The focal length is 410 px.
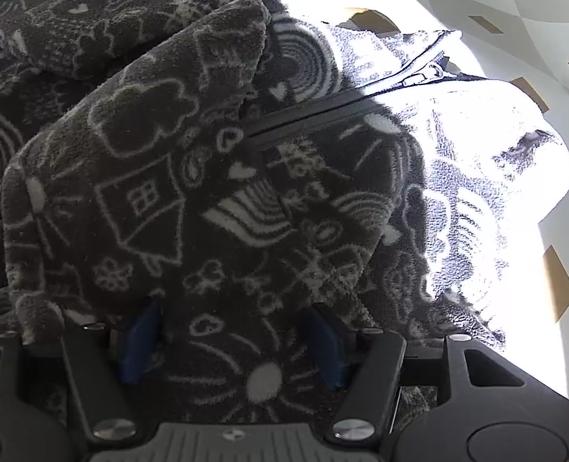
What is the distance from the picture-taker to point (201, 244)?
0.11m

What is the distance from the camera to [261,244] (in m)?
0.12

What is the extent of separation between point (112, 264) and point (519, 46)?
1.572 ft

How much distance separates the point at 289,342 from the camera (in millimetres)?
112

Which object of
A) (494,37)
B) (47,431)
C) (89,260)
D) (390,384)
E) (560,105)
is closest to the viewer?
(47,431)

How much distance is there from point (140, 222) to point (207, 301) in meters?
0.03

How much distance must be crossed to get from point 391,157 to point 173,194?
7.3 centimetres

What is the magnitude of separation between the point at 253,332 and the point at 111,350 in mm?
41

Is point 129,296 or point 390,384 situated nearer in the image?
point 390,384

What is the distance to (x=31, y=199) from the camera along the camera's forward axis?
4.06 inches

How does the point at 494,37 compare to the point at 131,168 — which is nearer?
the point at 131,168

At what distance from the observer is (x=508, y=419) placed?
0.189ft

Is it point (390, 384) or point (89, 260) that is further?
point (89, 260)

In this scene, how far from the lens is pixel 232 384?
0.11 meters

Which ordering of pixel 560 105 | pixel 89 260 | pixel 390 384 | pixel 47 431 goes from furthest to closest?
pixel 560 105
pixel 89 260
pixel 390 384
pixel 47 431

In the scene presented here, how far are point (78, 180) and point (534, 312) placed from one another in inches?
9.18

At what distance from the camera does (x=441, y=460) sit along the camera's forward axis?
0.05m

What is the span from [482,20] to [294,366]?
46.9 centimetres

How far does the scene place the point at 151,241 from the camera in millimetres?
109

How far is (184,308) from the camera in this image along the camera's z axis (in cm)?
10.9

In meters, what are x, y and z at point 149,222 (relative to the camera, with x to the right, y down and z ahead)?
(-0.037, -0.002, 0.109)

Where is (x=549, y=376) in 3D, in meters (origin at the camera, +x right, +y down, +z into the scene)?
(0.155, 0.082, 0.190)

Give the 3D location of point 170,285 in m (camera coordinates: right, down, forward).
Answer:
(-0.031, 0.015, 0.109)
